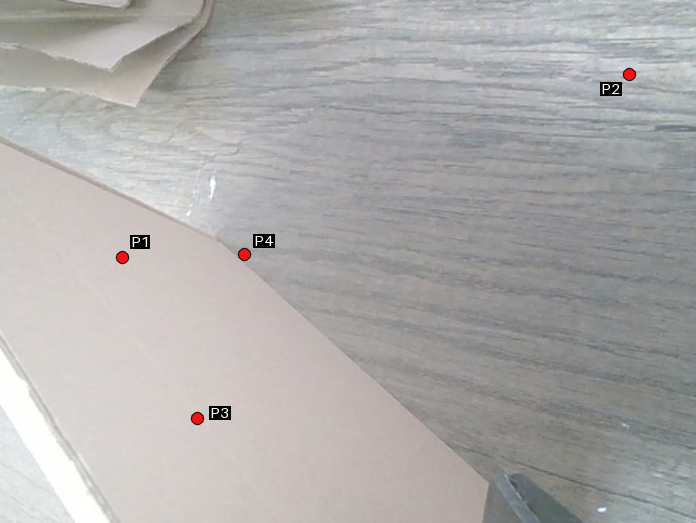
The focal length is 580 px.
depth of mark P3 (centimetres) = 10
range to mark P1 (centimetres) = 15
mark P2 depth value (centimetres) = 21
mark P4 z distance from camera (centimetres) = 26
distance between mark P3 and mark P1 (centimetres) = 6
